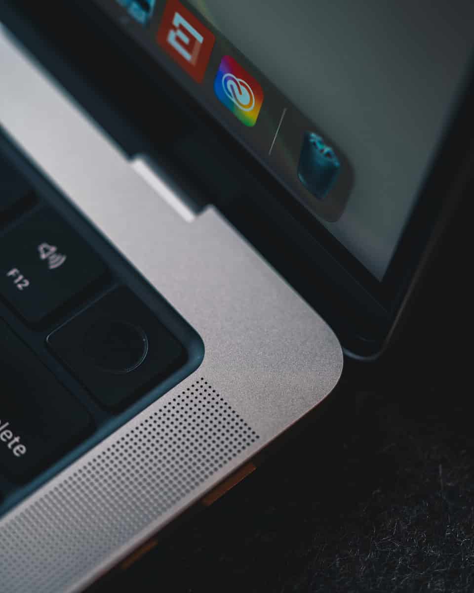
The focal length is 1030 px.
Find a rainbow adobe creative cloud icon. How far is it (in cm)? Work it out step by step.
Location: (239, 91)
Edge pixels: (222, 58), (255, 122)
Size in pixels = sqrt((255 - 222)**2 + (122 - 58)**2) = 72 px
Real size ~ 1.1 cm
Depth = focal length * real size / size in pixels = 1030 * 1.1 / 72 = 15.7 cm
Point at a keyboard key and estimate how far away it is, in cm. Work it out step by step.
Location: (117, 349)
Edge pixels: (50, 336), (183, 361)
Size in pixels = sqrt((183 - 50)**2 + (361 - 336)**2) = 135 px
Real size ~ 2.1 cm
Depth = focal length * real size / size in pixels = 1030 * 2.1 / 135 = 16.0 cm
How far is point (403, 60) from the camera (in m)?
0.125
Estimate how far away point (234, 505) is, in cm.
15.8
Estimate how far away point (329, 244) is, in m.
0.154
